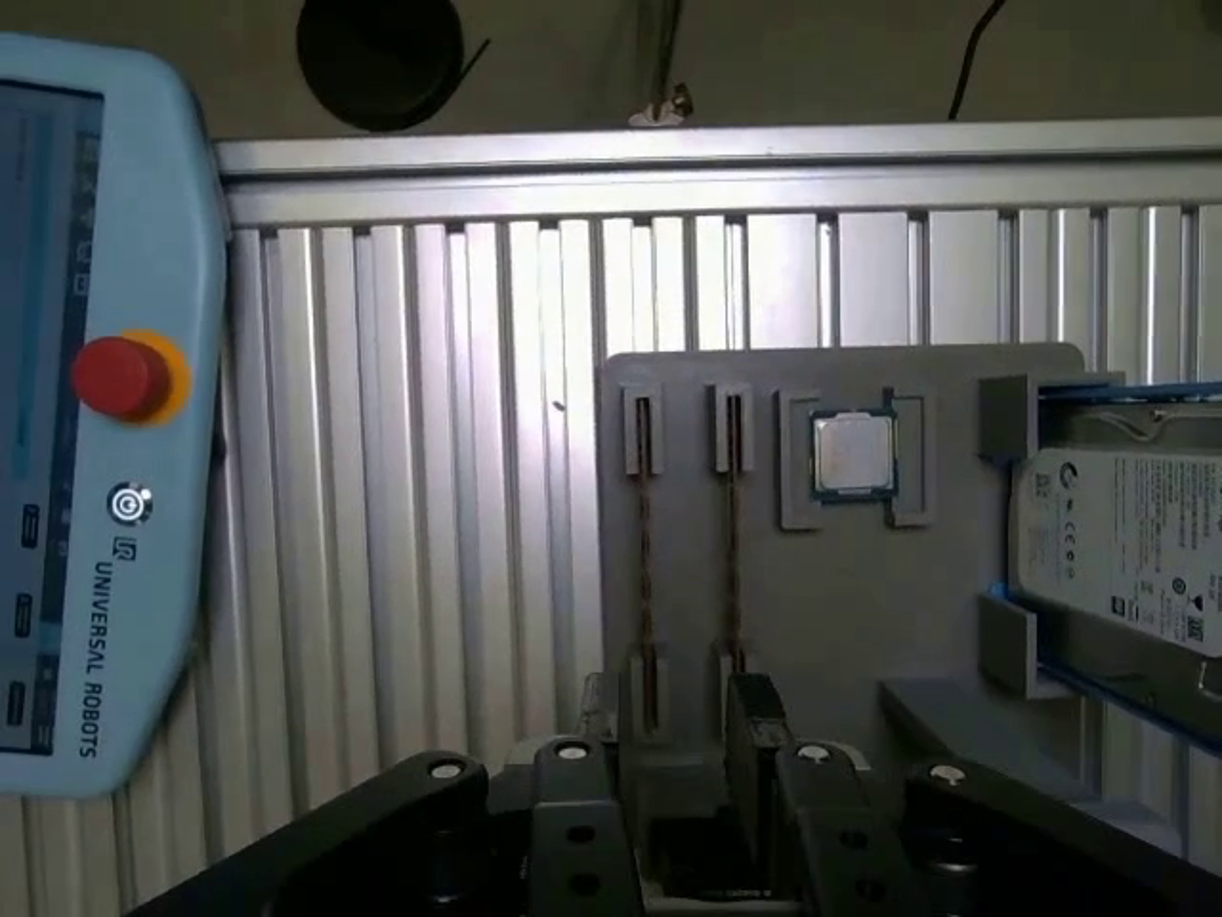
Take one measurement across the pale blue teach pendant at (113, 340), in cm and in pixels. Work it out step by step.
Real size ≈ 28.8 cm
Opposite edges: (113, 48), (113, 789)
Size in the image = 789 - 48 = 741 px
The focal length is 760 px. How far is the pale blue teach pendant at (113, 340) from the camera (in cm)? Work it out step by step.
Depth = focal length · real size / size in the image = 760 · 28.8 / 741 = 29.5 cm
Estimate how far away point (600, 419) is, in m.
0.323
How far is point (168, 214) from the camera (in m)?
0.285
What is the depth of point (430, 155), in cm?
31.6
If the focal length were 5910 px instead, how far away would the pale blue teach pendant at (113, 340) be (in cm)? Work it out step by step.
Depth = focal length · real size / size in the image = 5910 · 28.8 / 741 = 229.7 cm
